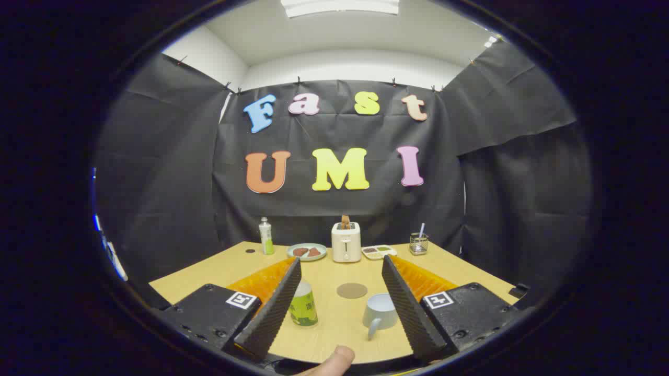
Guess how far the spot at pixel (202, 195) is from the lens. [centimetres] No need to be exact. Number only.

81

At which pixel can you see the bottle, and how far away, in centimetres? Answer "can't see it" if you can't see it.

(303, 304), 24 cm

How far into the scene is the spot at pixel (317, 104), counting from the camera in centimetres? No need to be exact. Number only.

107

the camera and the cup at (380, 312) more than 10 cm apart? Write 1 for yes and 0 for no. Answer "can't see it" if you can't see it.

1

